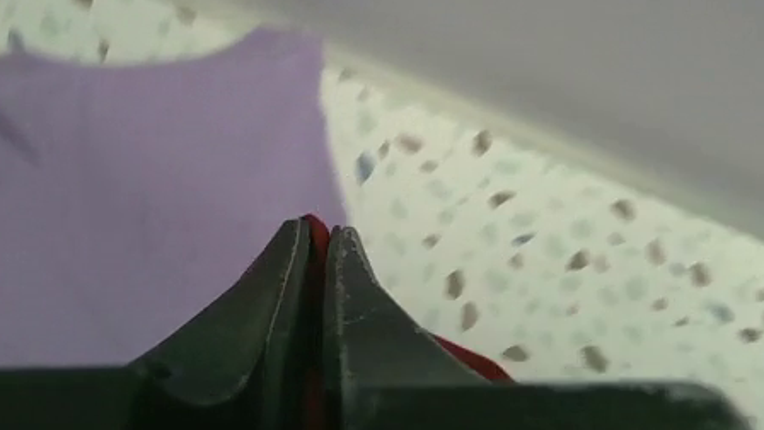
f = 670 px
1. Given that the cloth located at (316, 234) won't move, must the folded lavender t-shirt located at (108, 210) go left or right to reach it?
right
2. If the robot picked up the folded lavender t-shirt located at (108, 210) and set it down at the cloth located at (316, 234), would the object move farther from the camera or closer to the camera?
closer
